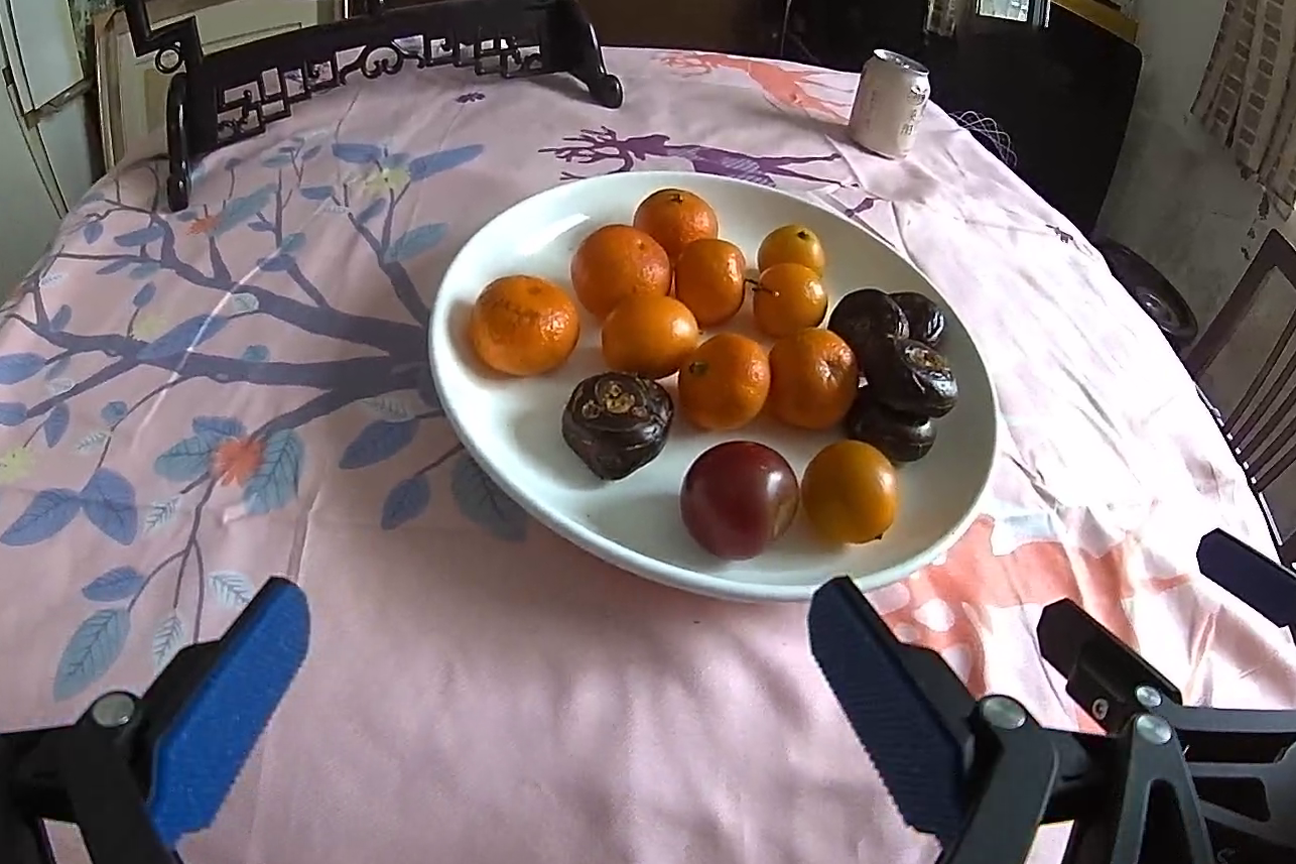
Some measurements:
From the camera's view, which way should the can seen at x=895, y=89 not be slid if it is meant to get closer to the mandarin seen at x=525, y=321 sideways: left or right?
right
Spin the picture a full turn in its own plane. Which side of the can seen at x=895, y=89 is the mandarin seen at x=525, y=321 on then, left or right?
left
At a constant speed, which of the can seen at x=895, y=89 or the mandarin seen at x=525, y=321 would the camera reach sooner if heading straight for it?
the mandarin
Were the two exactly the same model, which would appear bigger in this gripper's view, the mandarin seen at x=525, y=321 or the can seen at x=895, y=89?
the mandarin
